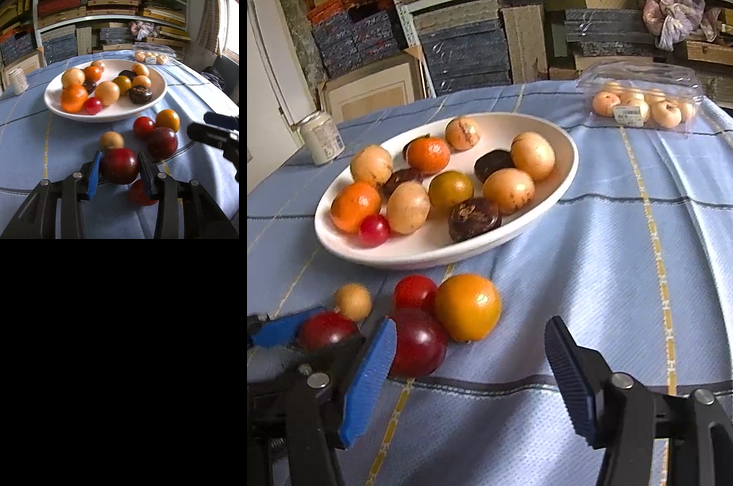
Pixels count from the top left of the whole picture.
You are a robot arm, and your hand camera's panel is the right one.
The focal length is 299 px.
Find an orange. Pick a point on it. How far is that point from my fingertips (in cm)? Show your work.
Where the fingertips would meet: at (471, 330), depth ~ 12.9 cm
Orange: at (468, 306), depth ~ 15.6 cm
Forward = object depth - fingertip depth = 15.6 - 12.9 = 2.7 cm
Right of the fingertips ~ -0.1 cm
Down from the fingertips ~ -0.6 cm
Straight-line distance = sqrt(forward**2 + right**2 + down**2) = sqrt(2.7**2 + (-0.1)**2 + (-0.6)**2) = 2.8 cm
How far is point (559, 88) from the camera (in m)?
0.473
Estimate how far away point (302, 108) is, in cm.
131.7
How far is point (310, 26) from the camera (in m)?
1.170
